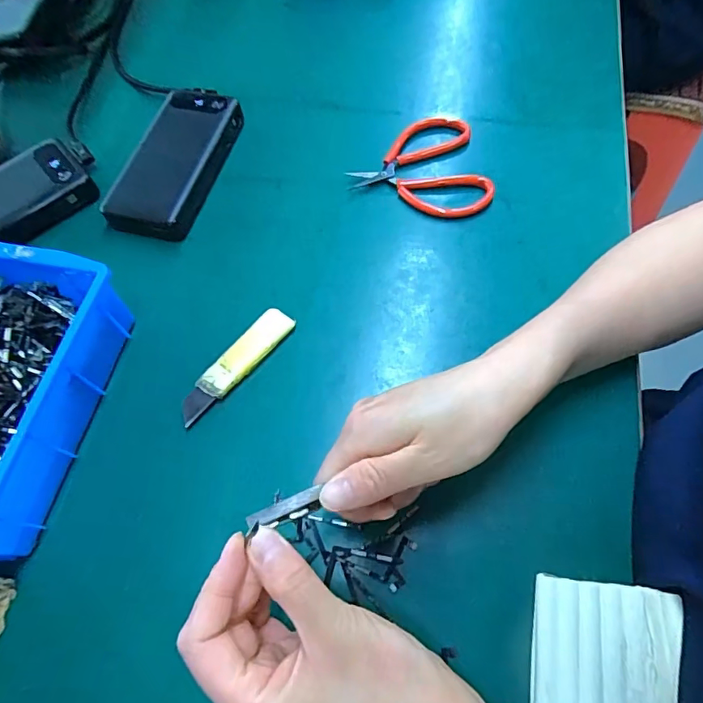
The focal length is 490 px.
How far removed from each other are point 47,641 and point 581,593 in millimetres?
318

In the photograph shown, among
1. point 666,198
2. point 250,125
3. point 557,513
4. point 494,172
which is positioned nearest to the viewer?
point 557,513

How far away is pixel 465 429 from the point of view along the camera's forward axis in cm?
24.1

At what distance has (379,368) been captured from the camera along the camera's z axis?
362 millimetres

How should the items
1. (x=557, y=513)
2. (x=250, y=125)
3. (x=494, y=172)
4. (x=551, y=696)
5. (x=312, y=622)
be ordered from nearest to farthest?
1. (x=312, y=622)
2. (x=551, y=696)
3. (x=557, y=513)
4. (x=494, y=172)
5. (x=250, y=125)

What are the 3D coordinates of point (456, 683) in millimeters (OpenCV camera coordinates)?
(44, 138, 205)

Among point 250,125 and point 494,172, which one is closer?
point 494,172

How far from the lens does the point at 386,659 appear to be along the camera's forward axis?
0.20m

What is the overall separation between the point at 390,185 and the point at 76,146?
298mm

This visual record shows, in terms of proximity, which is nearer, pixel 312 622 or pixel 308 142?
pixel 312 622

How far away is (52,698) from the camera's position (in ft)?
0.94

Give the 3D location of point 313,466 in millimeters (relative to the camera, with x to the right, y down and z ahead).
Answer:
(-25, 78, 334)

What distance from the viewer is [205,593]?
20.9 cm

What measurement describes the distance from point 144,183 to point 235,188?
0.08 m

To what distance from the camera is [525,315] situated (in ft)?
1.23

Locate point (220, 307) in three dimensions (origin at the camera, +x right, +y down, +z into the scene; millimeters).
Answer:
(-107, -36, 404)

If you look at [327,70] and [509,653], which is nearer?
[509,653]

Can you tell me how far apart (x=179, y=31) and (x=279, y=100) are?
0.20 meters

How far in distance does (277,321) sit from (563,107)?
13.48 inches

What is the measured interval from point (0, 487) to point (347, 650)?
22.5 centimetres

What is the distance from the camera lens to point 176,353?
0.39m

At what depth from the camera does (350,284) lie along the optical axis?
400mm

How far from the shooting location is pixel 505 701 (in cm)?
26.7
